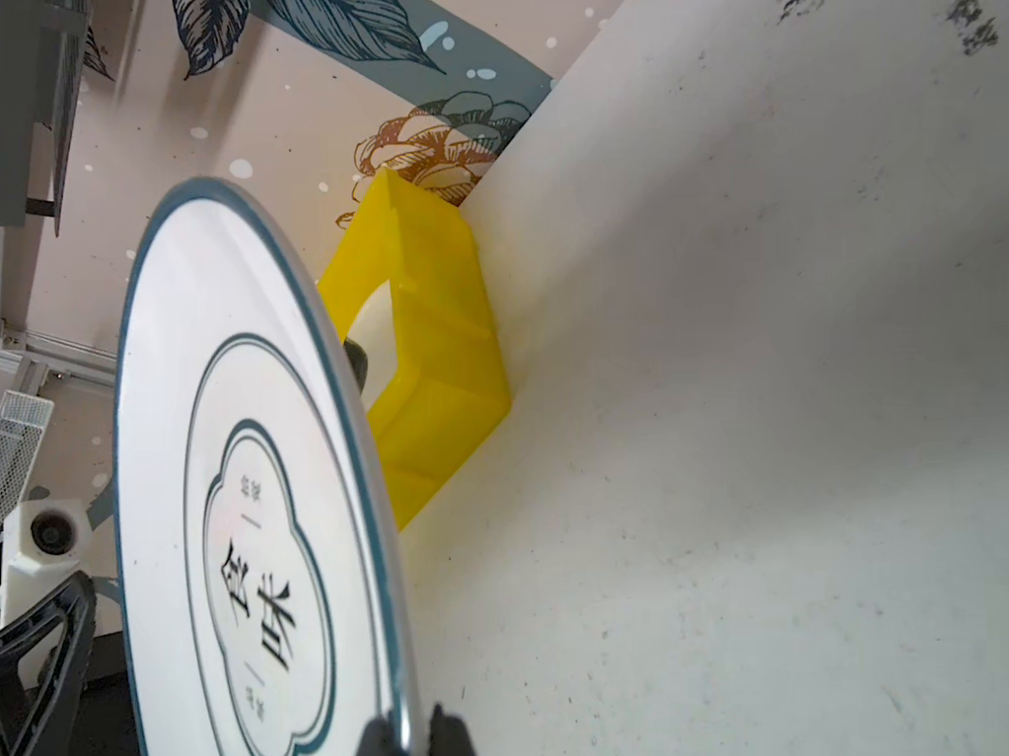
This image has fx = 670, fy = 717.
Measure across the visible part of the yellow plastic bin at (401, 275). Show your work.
Actual size ≈ 25.2 cm
Edge pixels: (370, 185), (462, 463)
Size in the image = √((462 - 370)² + (463 - 185)²) = 293 px
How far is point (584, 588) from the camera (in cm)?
37.4
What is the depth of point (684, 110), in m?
0.406
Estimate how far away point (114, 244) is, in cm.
75.4
